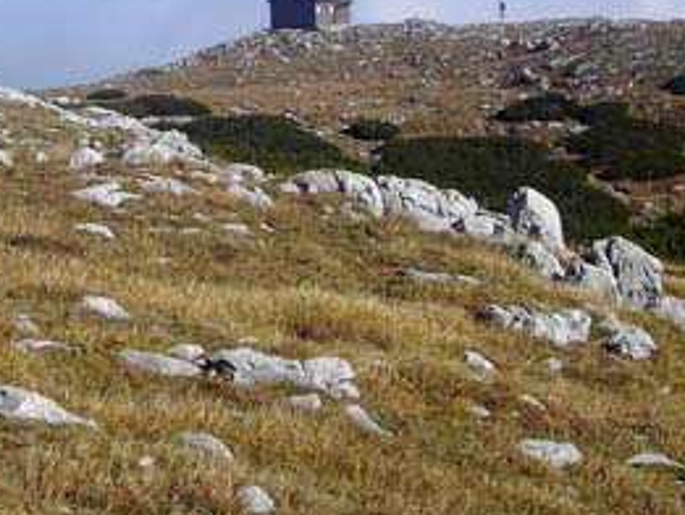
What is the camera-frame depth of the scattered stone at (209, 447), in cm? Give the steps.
Edges: (177, 435), (234, 458)
Actual size across the view ≈ 36.4 cm
Size in the image = √((234 − 177)² + (458 − 435)²) = 61 px
Focal length ≈ 1630 px
Distance = focal length × actual size / size in the image = 1630 × 36.4 / 61 = 972.7 cm
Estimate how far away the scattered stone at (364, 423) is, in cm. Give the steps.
Edges: (347, 404), (386, 438)
Actual size across the view ≈ 35.2 cm
Size in the image = √((386 − 347)² + (438 − 404)²) = 52 px
Distance = focal length × actual size / size in the image = 1630 × 35.2 / 52 = 1103.4 cm
